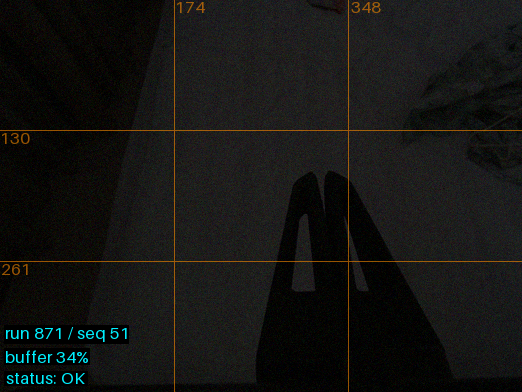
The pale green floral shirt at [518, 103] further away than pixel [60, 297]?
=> nope
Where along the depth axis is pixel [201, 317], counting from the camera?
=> approximately 52.4 cm
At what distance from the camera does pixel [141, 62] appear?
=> approximately 169.4 cm
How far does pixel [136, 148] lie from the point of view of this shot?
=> approximately 71.2 cm
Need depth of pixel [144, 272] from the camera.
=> approximately 58.0 cm
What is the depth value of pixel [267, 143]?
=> approximately 66.1 cm
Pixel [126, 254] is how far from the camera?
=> approximately 60.5 cm
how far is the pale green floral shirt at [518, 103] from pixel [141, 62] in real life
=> approximately 158.1 cm
